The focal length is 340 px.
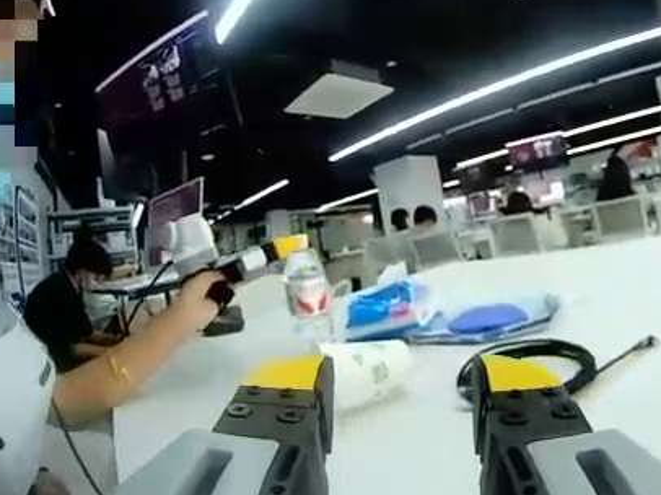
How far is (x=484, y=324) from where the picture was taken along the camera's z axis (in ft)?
1.408

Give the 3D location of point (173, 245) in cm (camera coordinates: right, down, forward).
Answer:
(-21.1, 0.2, 43.0)

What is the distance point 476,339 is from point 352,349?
0.623ft

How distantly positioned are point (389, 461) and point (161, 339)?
318 millimetres

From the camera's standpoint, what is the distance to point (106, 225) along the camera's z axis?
4.415 meters

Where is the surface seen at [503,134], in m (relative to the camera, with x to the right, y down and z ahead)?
(2.717, -1.775, 4.789)

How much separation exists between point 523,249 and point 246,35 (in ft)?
10.206

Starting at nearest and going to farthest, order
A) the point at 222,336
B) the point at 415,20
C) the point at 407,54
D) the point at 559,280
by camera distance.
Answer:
the point at 559,280 < the point at 222,336 < the point at 415,20 < the point at 407,54

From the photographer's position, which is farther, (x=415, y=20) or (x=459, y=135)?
(x=459, y=135)

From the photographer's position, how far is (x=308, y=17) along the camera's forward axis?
103.84 inches

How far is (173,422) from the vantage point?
1.037 ft

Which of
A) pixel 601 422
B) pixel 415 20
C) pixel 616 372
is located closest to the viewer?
pixel 601 422

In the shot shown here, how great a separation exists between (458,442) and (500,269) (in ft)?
2.775

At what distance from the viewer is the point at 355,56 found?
130.97 inches

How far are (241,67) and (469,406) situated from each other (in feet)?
12.151

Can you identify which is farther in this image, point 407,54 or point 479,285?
point 407,54

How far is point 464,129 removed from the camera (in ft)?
16.233

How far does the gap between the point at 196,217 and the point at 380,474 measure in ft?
1.251

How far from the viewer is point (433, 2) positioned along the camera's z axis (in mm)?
2505

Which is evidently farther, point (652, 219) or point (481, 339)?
point (652, 219)

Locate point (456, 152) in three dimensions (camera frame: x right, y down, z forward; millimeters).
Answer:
(2015, -1527, 5172)

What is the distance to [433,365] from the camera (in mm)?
382

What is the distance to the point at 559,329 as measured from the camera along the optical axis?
0.363m
